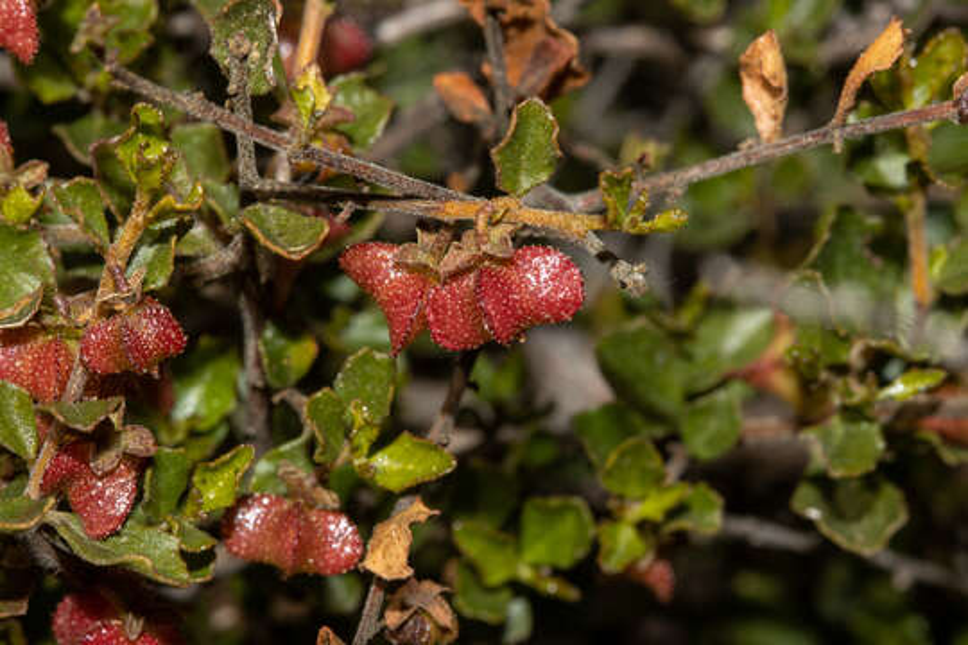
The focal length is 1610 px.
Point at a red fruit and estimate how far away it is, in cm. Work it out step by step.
Pixel: (291, 536)
Opposite edges: (223, 520), (361, 550)
Size in pixels = √((361 - 223)² + (550 - 520)²) = 141 px
True size ≈ 1.3 cm
Depth = focal length × true size / size in pixels = 1610 × 1.3 / 141 = 14.8 cm
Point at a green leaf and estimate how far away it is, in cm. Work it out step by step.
Pixel: (131, 550)
Opposite edges: (45, 522), (210, 576)
Size in pixels = √((210 - 45)² + (576 - 522)²) = 174 px
True size ≈ 1.5 cm
Depth = focal length × true size / size in pixels = 1610 × 1.5 / 174 = 13.9 cm
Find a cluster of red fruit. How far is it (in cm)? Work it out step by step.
Pixel: (466, 294)
Opposite edges: (343, 269), (583, 298)
Size in pixels = √((583 - 343)² + (298 - 269)²) = 242 px
True size ≈ 2.1 cm
Depth = focal length × true size / size in pixels = 1610 × 2.1 / 242 = 14.0 cm
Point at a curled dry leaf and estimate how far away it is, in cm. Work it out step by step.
Pixel: (870, 65)
Opposite edges: (830, 124), (900, 22)
Size in pixels = √((900 - 830)² + (124 - 22)²) = 124 px
True size ≈ 1.1 cm
Depth = focal length × true size / size in pixels = 1610 × 1.1 / 124 = 14.3 cm
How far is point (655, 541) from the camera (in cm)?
17.5
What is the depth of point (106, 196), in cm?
14.5
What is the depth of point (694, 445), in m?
0.179
